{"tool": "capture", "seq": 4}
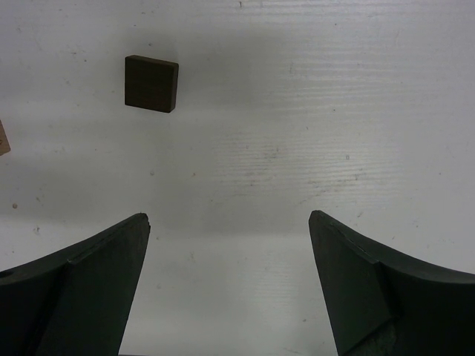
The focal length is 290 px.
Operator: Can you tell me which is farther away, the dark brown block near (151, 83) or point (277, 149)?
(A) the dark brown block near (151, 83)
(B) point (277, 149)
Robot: (B) point (277, 149)
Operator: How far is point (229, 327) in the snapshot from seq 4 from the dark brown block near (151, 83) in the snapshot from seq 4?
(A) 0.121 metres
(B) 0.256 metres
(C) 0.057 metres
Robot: (B) 0.256 metres
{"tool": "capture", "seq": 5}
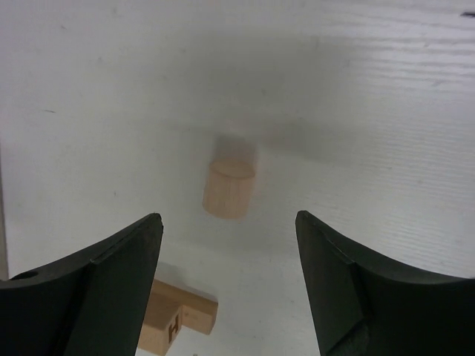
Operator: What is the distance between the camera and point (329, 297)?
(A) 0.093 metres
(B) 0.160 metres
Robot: (A) 0.093 metres
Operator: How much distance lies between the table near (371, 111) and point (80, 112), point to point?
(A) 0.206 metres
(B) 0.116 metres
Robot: (A) 0.206 metres
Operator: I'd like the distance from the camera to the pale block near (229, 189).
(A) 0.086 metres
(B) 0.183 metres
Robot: (B) 0.183 metres
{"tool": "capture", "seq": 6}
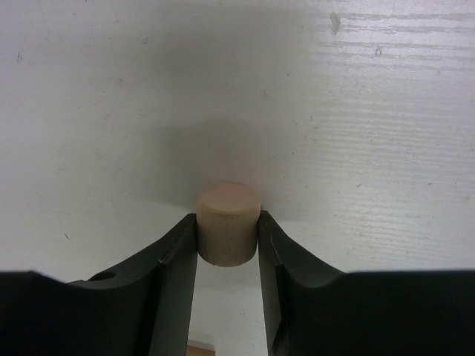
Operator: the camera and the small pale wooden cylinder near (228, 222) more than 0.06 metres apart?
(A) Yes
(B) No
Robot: (A) Yes
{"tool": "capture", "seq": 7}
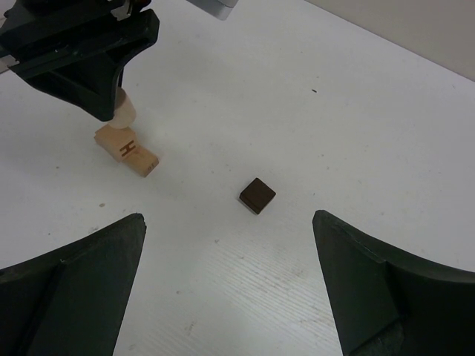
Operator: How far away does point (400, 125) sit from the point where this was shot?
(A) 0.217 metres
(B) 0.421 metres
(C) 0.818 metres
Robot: (B) 0.421 metres
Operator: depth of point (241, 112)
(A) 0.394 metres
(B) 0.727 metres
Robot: (A) 0.394 metres
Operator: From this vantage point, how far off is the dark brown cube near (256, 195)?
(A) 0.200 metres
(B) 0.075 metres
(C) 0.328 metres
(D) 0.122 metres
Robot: (C) 0.328 metres
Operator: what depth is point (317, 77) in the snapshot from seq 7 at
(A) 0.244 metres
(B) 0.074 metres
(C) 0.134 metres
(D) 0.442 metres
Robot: (D) 0.442 metres
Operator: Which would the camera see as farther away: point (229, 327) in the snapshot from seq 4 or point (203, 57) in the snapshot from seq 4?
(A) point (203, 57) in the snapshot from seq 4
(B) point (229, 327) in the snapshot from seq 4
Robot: (B) point (229, 327) in the snapshot from seq 4
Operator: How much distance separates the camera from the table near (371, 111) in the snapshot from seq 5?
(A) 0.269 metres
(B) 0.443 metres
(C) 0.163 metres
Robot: (C) 0.163 metres
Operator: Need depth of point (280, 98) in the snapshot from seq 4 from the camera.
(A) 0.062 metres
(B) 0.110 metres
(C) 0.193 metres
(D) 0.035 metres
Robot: (C) 0.193 metres
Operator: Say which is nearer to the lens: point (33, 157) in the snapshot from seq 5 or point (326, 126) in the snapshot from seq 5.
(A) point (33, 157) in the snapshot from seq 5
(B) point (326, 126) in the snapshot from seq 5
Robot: (B) point (326, 126) in the snapshot from seq 5
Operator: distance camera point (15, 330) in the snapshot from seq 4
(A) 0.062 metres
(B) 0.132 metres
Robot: (A) 0.062 metres
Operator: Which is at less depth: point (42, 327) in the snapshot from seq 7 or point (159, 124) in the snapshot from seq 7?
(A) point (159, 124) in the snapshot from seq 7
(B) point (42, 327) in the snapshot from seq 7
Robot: (B) point (42, 327) in the snapshot from seq 7
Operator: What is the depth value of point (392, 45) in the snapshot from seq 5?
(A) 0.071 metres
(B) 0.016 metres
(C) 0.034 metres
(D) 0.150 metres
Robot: (D) 0.150 metres
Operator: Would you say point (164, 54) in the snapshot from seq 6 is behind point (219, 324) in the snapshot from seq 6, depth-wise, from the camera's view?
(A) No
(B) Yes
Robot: (A) No
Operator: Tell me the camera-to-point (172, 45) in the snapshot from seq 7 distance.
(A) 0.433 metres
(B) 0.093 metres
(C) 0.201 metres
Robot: (A) 0.433 metres
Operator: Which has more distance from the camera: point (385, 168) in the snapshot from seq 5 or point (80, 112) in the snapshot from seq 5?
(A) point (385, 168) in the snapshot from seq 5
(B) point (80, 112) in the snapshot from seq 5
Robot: (B) point (80, 112) in the snapshot from seq 5
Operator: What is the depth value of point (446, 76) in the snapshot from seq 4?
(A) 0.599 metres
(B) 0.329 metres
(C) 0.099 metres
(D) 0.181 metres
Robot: (D) 0.181 metres
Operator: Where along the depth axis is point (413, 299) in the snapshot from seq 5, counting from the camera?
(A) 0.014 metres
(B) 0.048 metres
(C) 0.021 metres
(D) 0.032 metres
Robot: (B) 0.048 metres
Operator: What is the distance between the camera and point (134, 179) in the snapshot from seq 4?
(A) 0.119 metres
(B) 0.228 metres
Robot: (B) 0.228 metres
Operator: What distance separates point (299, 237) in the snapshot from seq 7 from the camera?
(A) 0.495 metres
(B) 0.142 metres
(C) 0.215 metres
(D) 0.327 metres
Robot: (D) 0.327 metres
